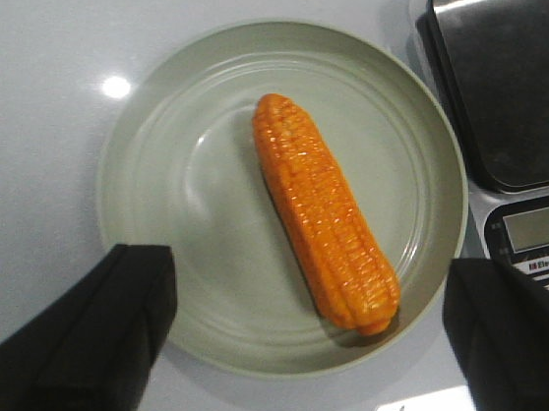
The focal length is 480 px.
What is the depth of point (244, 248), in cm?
26.2
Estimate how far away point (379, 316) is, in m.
0.230
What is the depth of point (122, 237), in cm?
24.0
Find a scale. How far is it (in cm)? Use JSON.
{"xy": [531, 50], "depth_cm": 29.9}
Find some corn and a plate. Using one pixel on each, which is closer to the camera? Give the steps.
Corn: at (351, 279), depth ≈ 23.0 cm
Plate: at (181, 186), depth ≈ 26.5 cm
Comparison: 23.0 < 26.5
Closer: corn
